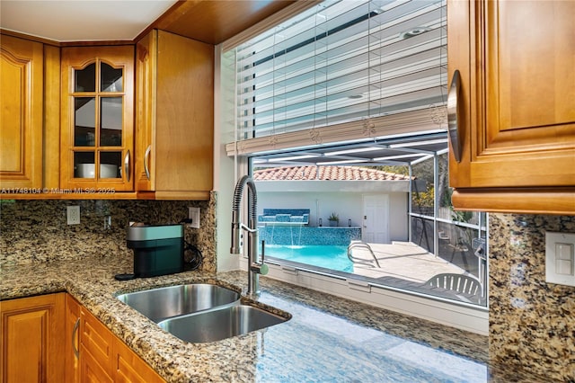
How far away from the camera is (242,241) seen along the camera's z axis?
2152 millimetres

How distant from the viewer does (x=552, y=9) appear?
61 cm

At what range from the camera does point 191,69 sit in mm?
2016

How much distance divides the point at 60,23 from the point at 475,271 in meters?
2.21

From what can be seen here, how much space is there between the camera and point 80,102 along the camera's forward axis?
6.98ft

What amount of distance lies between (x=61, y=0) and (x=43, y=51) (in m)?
0.52

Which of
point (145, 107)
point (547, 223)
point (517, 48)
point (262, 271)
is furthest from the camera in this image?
point (145, 107)

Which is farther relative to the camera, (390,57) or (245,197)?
(245,197)

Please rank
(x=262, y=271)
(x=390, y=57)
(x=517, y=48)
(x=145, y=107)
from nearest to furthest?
(x=517, y=48) → (x=390, y=57) → (x=262, y=271) → (x=145, y=107)

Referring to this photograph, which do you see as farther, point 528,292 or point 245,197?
point 245,197

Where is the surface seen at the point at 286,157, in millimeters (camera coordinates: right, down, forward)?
(-7, -178, 1952)

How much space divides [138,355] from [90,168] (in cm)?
136

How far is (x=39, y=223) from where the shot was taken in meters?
2.32

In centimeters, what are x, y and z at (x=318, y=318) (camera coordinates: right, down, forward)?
(11, 45, 130)

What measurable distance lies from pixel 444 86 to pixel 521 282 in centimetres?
63

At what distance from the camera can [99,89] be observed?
2121 mm

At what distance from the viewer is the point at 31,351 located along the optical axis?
1773 mm

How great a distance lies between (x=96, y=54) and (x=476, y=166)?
2.17 meters

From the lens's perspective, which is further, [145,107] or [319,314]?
[145,107]

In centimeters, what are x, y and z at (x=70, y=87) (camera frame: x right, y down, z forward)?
(-124, -59, 211)

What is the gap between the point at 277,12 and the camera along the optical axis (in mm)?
1690

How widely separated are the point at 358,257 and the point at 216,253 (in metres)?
0.81

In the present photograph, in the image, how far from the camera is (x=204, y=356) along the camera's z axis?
982mm
